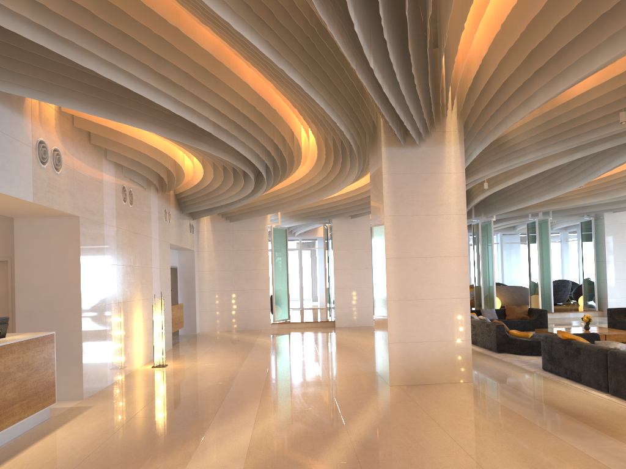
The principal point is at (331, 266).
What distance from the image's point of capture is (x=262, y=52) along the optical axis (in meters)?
4.48

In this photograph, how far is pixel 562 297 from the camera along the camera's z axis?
71.1ft

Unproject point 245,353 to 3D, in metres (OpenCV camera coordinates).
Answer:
(-1.91, 1.94, 12.02)

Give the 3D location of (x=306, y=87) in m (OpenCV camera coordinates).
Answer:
(-0.25, -1.81, 5.48)

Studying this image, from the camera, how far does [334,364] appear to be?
10036 millimetres

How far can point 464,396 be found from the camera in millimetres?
7151

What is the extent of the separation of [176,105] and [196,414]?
144 inches

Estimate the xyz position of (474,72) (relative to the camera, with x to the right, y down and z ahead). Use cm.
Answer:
(166, -226, 632)

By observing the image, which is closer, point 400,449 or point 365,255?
point 400,449

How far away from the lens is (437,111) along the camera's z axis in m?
8.10

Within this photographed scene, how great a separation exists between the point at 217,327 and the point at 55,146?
36.5ft

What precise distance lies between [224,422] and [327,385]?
2.27 m

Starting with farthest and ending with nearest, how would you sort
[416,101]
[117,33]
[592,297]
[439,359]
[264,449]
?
[592,297] → [439,359] → [416,101] → [264,449] → [117,33]

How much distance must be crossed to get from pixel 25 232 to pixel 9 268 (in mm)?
608

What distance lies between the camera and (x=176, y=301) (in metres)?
16.6

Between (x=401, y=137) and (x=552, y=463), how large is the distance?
481 cm

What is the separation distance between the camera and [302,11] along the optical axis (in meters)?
4.69

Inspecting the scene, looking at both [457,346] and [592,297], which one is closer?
[457,346]

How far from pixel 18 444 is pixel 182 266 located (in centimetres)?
1155

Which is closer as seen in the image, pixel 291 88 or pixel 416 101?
pixel 291 88

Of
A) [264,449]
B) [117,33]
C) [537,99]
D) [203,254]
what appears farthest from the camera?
[203,254]

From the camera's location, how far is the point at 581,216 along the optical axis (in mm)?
19467

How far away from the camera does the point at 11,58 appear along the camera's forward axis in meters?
5.11
